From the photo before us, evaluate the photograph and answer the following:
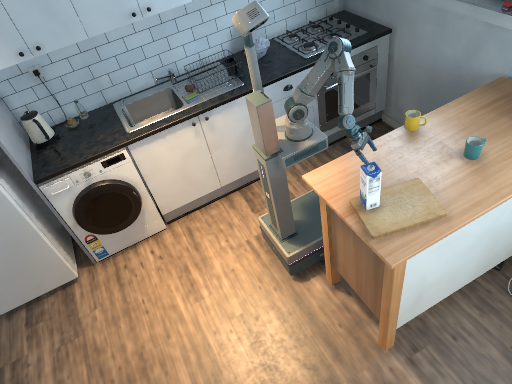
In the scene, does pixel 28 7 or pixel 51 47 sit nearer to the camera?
pixel 28 7

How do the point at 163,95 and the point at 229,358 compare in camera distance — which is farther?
the point at 163,95

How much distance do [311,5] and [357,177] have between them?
2052 millimetres

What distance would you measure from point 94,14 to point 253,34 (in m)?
1.22

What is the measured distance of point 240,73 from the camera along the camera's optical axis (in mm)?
2989

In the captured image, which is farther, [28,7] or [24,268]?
[24,268]

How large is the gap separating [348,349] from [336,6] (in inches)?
111.85

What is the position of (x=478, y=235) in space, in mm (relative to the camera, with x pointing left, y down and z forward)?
(-1059, 207, 1858)

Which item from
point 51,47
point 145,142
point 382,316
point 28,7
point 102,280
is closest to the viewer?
point 382,316

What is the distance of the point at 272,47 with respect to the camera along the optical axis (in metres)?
3.24

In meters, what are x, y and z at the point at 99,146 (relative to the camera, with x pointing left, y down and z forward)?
(1.054, -0.307, 2.630)

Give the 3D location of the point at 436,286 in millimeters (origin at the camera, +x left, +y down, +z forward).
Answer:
(-921, 482, 1992)

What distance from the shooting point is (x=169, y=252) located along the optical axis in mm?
3044

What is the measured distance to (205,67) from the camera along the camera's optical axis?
3.19 metres

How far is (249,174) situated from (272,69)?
35.35 inches

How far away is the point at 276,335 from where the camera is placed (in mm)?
2414

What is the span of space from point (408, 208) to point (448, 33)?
1.58m

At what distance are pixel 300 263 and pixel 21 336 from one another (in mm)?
2019

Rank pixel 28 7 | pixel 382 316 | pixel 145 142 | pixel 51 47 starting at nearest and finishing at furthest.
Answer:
pixel 382 316 < pixel 28 7 < pixel 51 47 < pixel 145 142

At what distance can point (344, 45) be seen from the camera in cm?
183.2

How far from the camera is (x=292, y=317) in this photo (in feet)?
8.13

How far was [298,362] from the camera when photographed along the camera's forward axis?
2275mm

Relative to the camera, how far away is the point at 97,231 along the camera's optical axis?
2849mm
